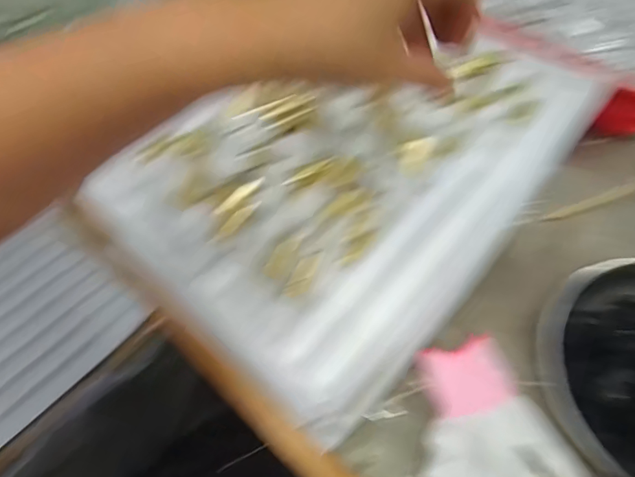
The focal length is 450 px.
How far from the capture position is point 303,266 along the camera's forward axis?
0.35m

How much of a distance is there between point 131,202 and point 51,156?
0.21 m

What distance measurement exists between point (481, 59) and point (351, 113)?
0.513 feet

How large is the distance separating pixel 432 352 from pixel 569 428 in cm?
12.2

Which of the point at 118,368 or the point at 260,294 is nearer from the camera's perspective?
the point at 260,294

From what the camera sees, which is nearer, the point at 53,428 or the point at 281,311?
the point at 281,311

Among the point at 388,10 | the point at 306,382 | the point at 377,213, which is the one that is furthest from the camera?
the point at 377,213

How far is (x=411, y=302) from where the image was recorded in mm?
354

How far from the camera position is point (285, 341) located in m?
0.35

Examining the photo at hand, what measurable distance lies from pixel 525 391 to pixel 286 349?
0.693 feet

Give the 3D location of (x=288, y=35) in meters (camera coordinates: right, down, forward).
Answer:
(-0.012, -0.084, 0.186)

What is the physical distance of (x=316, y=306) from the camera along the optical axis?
0.35 meters

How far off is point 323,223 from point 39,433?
1.773 feet

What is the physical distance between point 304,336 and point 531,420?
0.20m

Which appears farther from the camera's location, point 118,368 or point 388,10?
point 118,368

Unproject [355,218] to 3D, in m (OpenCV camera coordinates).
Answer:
(0.033, -0.017, 0.381)

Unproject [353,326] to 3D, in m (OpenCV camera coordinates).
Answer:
(0.028, 0.067, 0.343)

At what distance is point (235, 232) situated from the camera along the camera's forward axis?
1.220ft

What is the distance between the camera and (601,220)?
48.6cm

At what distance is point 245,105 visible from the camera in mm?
414

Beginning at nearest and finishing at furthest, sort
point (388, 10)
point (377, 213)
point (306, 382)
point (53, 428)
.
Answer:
point (388, 10)
point (306, 382)
point (377, 213)
point (53, 428)

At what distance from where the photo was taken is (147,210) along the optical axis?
1.313 ft

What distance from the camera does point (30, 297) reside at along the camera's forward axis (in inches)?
28.50
